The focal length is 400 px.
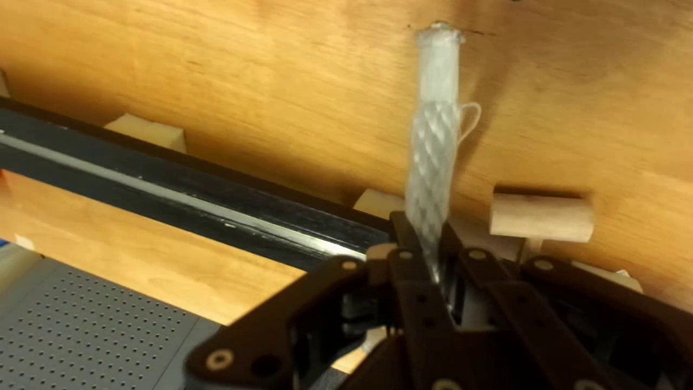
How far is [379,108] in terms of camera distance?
271 millimetres

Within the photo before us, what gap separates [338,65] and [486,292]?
0.198 meters

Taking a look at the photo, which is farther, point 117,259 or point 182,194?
point 117,259

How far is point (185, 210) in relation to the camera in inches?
11.77

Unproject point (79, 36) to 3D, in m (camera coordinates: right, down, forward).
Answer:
(-0.202, -0.121, 0.300)

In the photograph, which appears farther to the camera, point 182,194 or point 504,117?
point 182,194

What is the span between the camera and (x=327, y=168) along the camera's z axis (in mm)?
313

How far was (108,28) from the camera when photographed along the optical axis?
289 millimetres

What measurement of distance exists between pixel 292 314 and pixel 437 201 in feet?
0.247

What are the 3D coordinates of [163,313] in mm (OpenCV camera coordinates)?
(-478, 300, 1027)

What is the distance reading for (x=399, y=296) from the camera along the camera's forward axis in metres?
0.099

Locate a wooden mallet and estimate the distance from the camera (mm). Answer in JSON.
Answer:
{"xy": [541, 218], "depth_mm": 260}

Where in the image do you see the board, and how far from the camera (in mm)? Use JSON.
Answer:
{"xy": [216, 190], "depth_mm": 275}

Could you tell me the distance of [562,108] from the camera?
0.240 metres

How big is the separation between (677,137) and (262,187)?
25.5 cm

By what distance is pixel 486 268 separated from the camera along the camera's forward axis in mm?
120

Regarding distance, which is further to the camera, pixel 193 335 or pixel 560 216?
pixel 193 335

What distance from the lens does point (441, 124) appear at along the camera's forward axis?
0.143 m

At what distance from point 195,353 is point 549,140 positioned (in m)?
0.244
